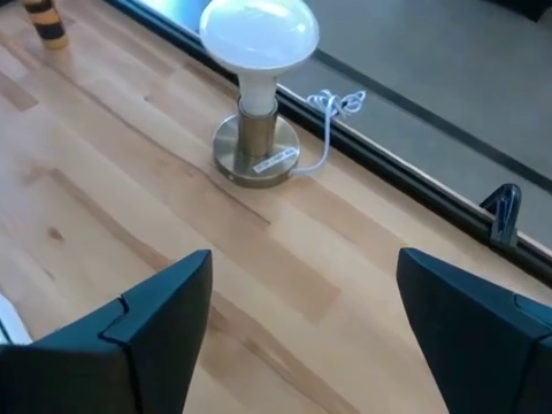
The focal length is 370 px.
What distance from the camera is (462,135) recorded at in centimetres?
164.6

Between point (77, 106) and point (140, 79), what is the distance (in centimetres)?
8.4

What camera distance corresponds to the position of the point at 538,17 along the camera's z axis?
2.126 m

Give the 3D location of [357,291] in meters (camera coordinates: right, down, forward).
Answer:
(0.077, 0.080, 0.357)

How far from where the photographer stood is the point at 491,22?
2104 millimetres

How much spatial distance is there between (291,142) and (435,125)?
1.451 m

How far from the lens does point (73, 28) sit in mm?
525

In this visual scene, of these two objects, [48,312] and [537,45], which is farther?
[537,45]

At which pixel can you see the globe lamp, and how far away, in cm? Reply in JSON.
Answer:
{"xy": [258, 46], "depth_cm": 27.6}

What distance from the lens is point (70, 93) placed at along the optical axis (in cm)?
46.2

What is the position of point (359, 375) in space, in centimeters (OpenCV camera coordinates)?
(7.1, 14.3, 31.8)

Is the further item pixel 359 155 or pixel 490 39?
pixel 490 39

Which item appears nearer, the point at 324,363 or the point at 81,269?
the point at 324,363

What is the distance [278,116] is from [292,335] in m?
0.261

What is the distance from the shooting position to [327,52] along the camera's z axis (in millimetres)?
1870

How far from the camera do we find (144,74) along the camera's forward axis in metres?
0.487

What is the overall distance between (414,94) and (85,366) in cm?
191.9

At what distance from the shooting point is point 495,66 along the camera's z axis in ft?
6.261
